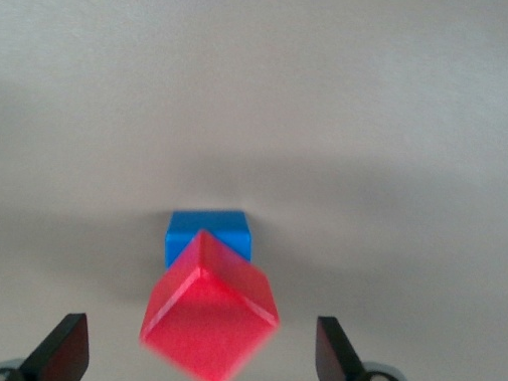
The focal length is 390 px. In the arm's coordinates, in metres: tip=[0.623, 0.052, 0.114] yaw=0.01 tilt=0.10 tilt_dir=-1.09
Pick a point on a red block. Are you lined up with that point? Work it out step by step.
Red block: pixel (210, 322)
Where the gripper would land: (206, 307)
Error right in the picture ≈ 0.002 m
Error up in the picture ≈ -0.008 m
Picture right, in the arm's axes = (cos(yaw), sin(yaw)) = (cos(0.01), sin(0.01)) = (1.000, 0.010)
Picture up, in the arm's axes = (-sin(yaw), cos(yaw)) = (-0.010, 1.000)
Move = error right × picture right + error up × picture up = 0.002 × (1.000, 0.010) + (-0.008) × (-0.010, 1.000) = (0.002, -0.008) m
Goal = tip + move = (0.623, 0.052) + (0.002, -0.008) = (0.625, 0.044) m
Distance to move = √(0.002² + (-0.008)²) = 0.008 m
Lined up (within 0.02 m)? 0.008 < 0.02, so yes
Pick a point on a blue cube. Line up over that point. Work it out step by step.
Blue cube: pixel (207, 219)
Where the gripper would land: (206, 307)
Error right in the picture ≈ 0.000 m
Error up in the picture ≈ 0.019 m
Picture right, in the arm's axes = (cos(yaw), sin(yaw)) = (cos(0.01), sin(0.01)) = (1.000, 0.010)
Picture up, in the arm's axes = (-sin(yaw), cos(yaw)) = (-0.010, 1.000)
Move = error right × picture right + error up × picture up = 0.000 × (1.000, 0.010) + 0.019 × (-0.010, 1.000) = (0.000, 0.019) m
Goal = tip + move = (0.623, 0.052) + (0.000, 0.019) = (0.623, 0.071) m
Distance to move = √(0.000² + 0.019²) = 0.019 m
Lined up before the move (within 0.02 m)? 0.019 < 0.02, so yes
